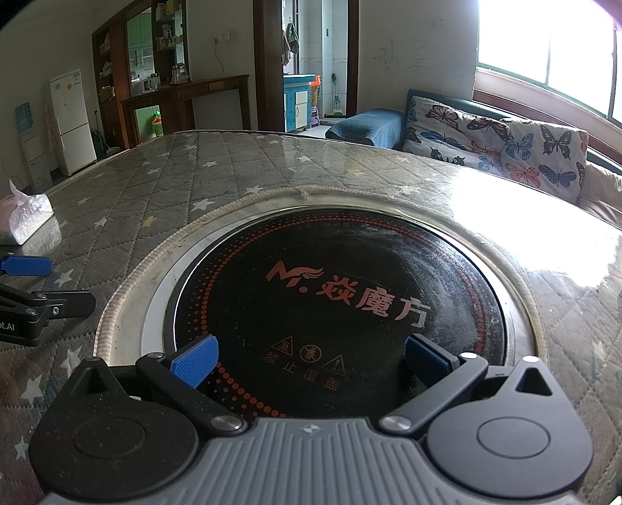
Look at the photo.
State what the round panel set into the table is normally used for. It is normally used for heating and cooking food.
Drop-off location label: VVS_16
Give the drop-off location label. The drop-off location label is VVS_16.
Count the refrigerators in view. One
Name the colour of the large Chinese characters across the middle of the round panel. Red
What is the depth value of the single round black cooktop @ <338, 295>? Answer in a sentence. The camera is 0.188 m from the single round black cooktop @ <338, 295>.
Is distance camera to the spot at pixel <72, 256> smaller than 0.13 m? No.
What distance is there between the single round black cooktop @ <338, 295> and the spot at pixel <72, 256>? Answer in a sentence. It's about 0.272 m.
